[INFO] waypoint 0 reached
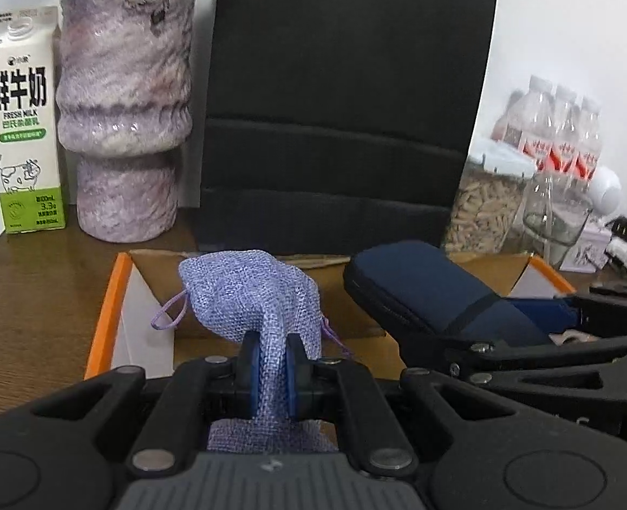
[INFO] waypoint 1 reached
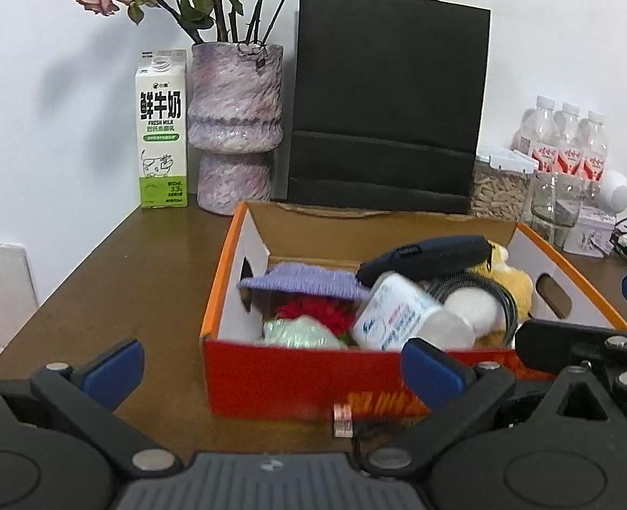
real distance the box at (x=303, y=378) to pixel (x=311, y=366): 0.012 metres
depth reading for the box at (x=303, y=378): 0.234 metres
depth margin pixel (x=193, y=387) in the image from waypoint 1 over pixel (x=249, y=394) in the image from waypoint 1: 0.037 metres
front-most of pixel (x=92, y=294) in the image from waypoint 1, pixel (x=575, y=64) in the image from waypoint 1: pixel (x=92, y=294) in the image from waypoint 1
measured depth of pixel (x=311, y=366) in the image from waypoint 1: 0.229 metres
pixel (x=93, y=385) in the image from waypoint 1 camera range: 0.100 metres
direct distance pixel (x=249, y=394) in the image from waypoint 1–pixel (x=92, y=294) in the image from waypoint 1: 0.226 metres
